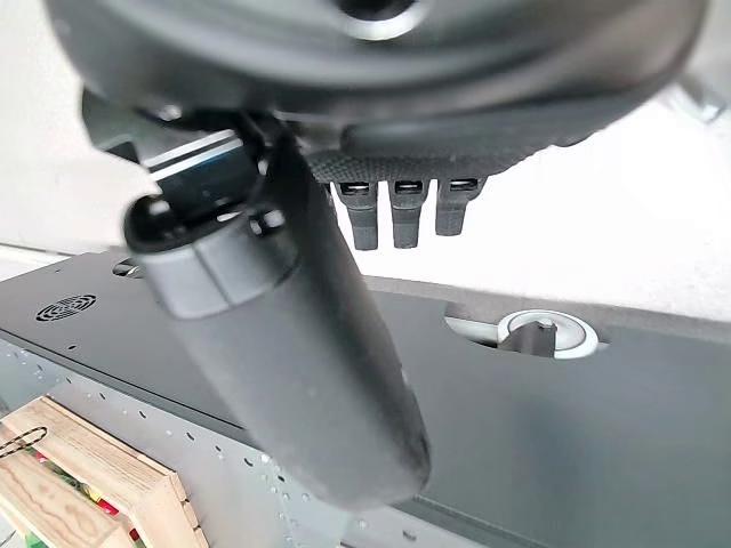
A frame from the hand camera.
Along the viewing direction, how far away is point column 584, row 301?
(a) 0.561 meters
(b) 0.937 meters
a
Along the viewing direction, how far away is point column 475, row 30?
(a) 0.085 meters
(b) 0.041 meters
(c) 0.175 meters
b
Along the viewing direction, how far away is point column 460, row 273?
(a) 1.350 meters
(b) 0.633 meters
b
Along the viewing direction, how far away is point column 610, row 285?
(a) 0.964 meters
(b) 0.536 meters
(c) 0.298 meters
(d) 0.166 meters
b
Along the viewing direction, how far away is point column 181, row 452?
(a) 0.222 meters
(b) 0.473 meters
b
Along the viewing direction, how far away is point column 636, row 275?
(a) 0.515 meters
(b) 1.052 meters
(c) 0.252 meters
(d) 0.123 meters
a
